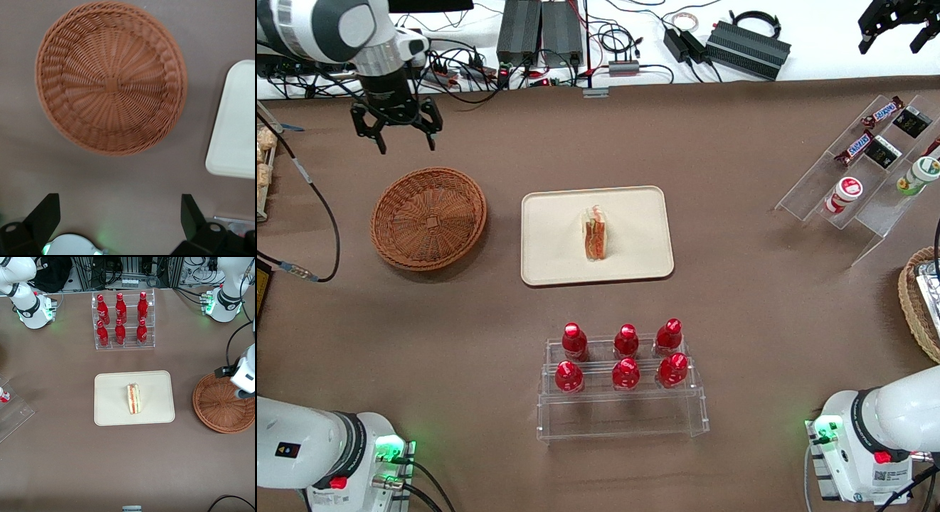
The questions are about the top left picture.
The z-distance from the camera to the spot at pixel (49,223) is 133 millimetres.
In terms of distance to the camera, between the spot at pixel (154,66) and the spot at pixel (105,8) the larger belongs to the spot at pixel (154,66).
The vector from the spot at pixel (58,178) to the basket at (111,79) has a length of 315 millimetres.
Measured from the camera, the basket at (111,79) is 431 millimetres away.
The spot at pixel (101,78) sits 431 millimetres from the camera.
